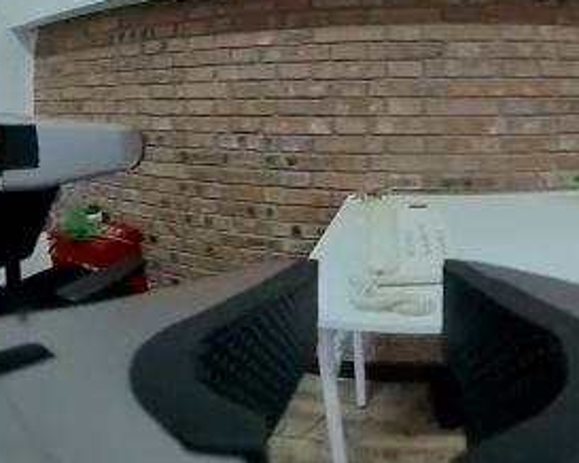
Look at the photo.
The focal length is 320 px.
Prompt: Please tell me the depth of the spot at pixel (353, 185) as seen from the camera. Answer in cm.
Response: 100

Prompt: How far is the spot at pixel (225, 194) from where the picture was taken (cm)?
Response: 117

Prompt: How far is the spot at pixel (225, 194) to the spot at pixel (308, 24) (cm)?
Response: 65

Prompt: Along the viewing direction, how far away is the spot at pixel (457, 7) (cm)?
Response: 68

